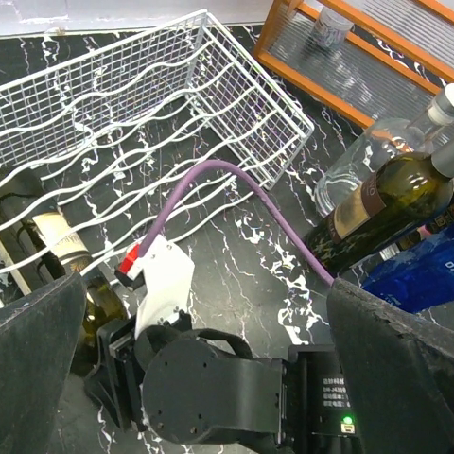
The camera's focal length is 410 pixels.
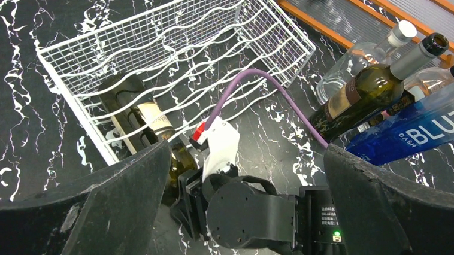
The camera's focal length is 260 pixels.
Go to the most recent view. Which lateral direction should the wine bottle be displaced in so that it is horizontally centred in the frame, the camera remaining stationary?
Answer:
Right
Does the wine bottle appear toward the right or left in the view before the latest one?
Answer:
Left
